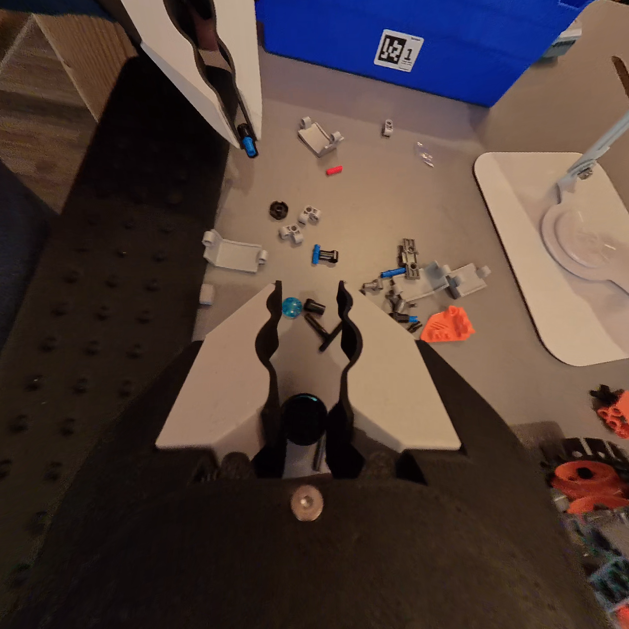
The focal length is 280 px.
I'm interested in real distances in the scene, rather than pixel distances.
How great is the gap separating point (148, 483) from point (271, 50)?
38.9 centimetres

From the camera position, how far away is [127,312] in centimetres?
17.1

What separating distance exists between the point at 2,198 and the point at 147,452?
0.208 m

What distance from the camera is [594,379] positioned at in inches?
9.40

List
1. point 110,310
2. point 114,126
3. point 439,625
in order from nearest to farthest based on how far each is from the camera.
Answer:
point 439,625 → point 110,310 → point 114,126

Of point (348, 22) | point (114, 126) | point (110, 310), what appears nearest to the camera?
point (110, 310)

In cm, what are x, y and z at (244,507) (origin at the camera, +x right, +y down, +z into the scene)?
(-1.2, 3.4, 4.9)

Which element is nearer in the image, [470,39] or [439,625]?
[439,625]

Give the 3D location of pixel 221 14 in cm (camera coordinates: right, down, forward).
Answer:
(-4.9, -15.6, 14.1)

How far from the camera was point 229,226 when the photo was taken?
22.4cm

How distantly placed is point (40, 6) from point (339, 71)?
0.259 metres

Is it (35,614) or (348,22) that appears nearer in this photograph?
(35,614)

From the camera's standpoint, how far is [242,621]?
0.038m

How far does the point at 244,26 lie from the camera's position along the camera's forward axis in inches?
5.70

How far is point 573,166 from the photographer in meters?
0.282

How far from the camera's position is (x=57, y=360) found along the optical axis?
0.157m

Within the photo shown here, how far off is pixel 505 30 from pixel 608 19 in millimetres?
401

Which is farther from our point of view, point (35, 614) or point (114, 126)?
point (114, 126)

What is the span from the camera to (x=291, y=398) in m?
0.177

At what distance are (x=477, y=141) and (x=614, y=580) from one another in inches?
14.07

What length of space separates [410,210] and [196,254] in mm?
194

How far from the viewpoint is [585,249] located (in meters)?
0.266

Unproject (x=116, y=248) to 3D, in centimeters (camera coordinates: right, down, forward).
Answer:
(-13.3, -4.4, 18.2)
